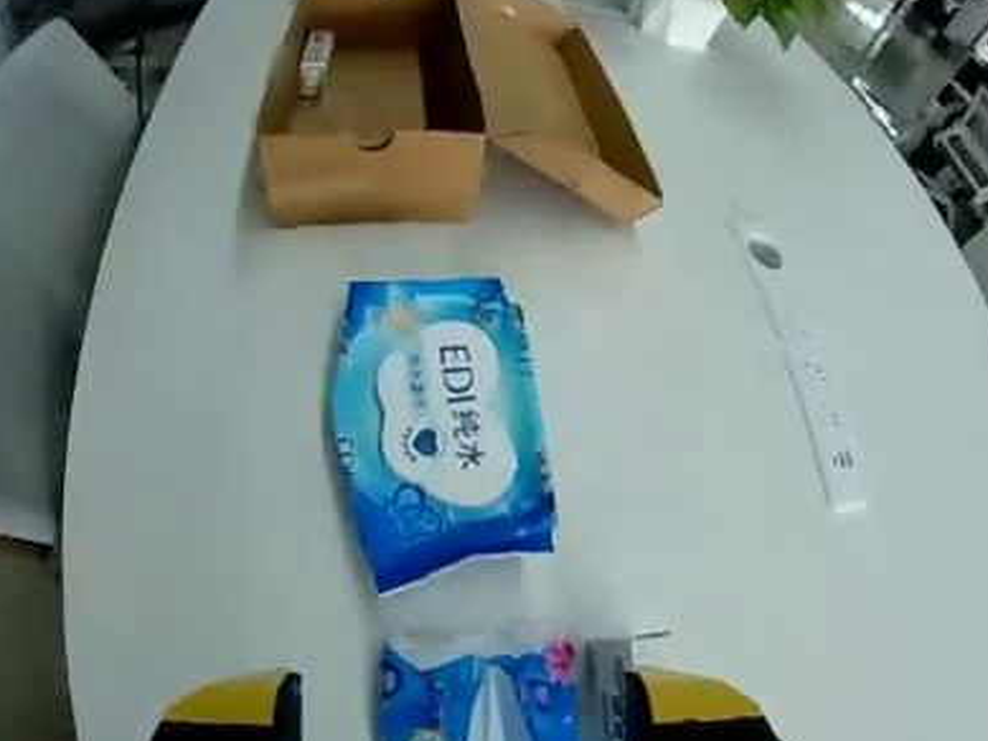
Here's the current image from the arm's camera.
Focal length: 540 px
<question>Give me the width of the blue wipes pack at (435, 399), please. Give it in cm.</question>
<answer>Something like 11.8 cm.</answer>
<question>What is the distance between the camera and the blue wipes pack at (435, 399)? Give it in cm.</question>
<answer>It's about 30.5 cm away.</answer>
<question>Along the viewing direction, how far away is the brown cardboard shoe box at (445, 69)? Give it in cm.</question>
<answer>About 41.9 cm.</answer>
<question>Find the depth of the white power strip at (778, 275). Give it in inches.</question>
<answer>Somewhere near 17.3 in.</answer>
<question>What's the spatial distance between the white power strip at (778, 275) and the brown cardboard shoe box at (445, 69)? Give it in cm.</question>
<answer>They're about 37.6 cm apart.</answer>
